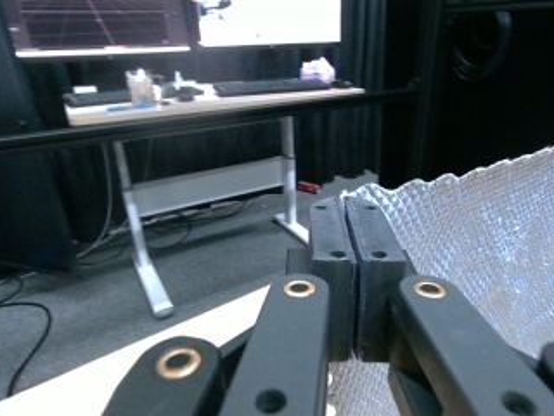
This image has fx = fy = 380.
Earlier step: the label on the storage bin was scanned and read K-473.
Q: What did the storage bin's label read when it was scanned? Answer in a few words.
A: It read K-473
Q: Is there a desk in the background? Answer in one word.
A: Yes
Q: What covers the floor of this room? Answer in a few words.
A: Grey carpet
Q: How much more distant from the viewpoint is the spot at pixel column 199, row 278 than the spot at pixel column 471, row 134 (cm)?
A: approximately 40 cm
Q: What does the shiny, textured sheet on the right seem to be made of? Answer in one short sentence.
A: It seems to be made of silvery foil-like insulation material.
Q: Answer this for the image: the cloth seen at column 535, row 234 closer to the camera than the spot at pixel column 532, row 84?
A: yep
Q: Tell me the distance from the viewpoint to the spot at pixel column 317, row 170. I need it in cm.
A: approximately 244 cm
